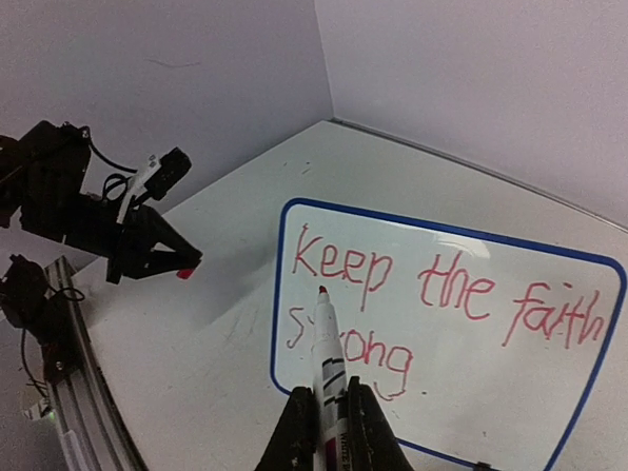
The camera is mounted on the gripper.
How far ahead of the fingertips, along the approach axis, is the whiteboard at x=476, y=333 (cm)?

Roughly 13.1 centimetres.

Check whether the whiteboard lies right of the TCP.

Yes.

distance gripper fingertips→the marker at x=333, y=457 (cm)?

Roughly 2.3 centimetres.

